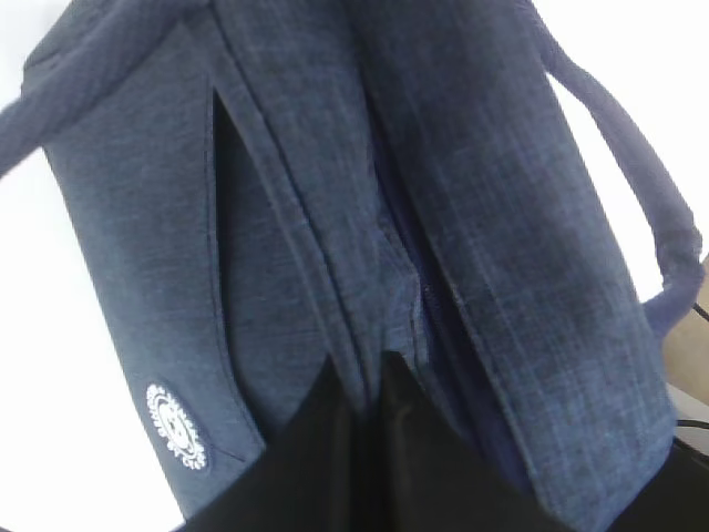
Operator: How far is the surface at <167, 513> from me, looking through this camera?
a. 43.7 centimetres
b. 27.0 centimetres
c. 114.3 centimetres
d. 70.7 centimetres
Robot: b.
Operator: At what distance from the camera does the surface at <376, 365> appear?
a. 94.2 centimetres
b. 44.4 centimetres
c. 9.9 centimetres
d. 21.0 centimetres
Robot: c.
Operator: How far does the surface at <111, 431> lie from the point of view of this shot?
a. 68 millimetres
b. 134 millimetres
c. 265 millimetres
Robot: c.
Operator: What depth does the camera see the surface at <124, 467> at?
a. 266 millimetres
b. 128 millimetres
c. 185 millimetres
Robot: a.
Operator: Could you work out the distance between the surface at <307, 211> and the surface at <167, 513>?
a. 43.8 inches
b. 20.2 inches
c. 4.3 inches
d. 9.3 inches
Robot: d.
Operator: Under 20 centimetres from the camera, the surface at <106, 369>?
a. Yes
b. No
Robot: b.
